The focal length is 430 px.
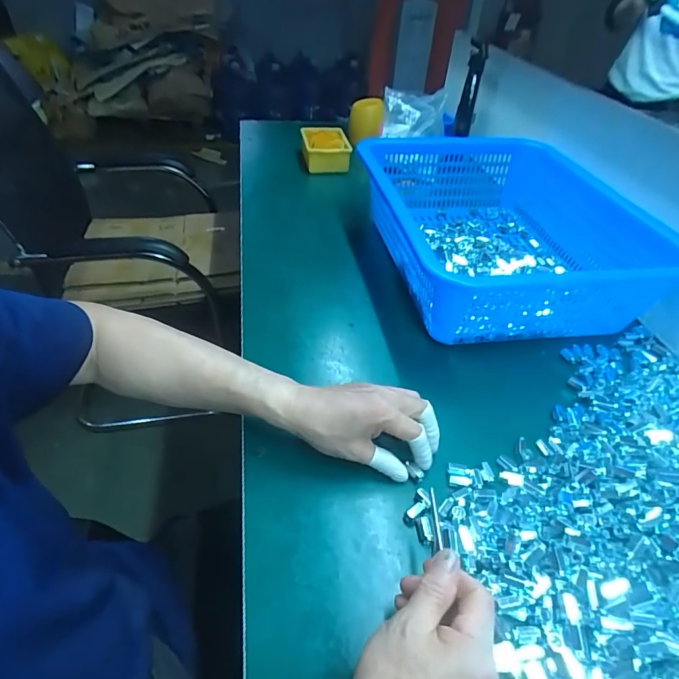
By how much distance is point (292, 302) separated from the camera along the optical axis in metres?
0.684

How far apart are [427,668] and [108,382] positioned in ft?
1.162

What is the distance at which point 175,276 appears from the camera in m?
1.096

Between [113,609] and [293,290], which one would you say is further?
[293,290]

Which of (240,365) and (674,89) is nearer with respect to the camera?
(240,365)

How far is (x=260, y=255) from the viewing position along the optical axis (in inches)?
31.14

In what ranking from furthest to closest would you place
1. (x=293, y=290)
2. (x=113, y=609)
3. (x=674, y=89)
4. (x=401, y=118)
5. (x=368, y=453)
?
(x=674, y=89) > (x=401, y=118) > (x=293, y=290) > (x=368, y=453) > (x=113, y=609)

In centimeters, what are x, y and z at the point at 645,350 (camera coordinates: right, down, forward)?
(41.6, 1.5, 60.5)

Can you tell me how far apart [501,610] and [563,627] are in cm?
4.6

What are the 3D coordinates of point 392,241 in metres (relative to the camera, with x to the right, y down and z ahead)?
(0.080, -0.152, 0.681)

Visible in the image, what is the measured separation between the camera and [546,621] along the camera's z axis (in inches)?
13.00

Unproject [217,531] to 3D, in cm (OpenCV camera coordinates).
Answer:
(-16.3, 25.5, 56.1)

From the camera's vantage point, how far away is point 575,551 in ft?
1.186

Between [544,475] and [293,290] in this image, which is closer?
[544,475]

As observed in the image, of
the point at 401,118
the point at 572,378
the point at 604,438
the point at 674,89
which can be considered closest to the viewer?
the point at 604,438

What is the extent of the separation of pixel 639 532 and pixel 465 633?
19.6cm

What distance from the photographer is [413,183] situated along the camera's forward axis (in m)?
0.907

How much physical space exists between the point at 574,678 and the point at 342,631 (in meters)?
0.167

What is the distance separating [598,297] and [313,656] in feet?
1.655

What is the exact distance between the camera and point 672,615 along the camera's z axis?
31.9cm

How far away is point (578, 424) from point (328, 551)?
305 millimetres

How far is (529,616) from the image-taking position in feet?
1.097

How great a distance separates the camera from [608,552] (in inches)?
14.09
